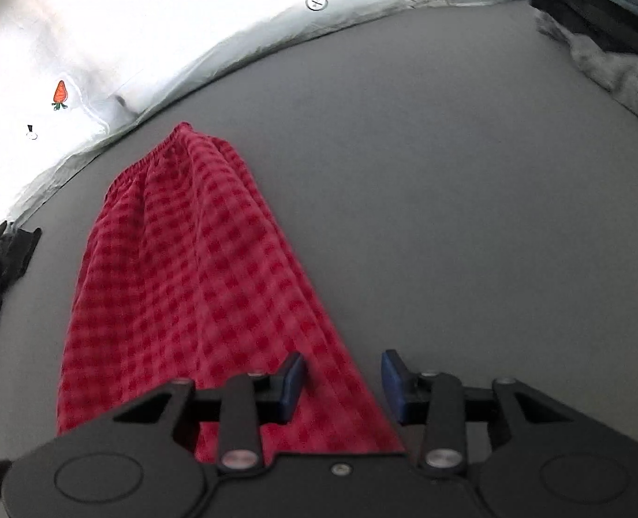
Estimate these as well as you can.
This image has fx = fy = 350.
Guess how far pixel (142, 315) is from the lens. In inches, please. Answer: 8.6 inches
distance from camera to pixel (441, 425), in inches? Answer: 2.5 inches
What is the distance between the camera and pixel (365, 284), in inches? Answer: 8.2 inches
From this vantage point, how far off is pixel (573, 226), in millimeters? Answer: 168 millimeters
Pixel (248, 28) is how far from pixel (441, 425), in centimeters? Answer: 54.1 centimeters
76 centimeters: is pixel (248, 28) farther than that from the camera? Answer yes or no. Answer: No
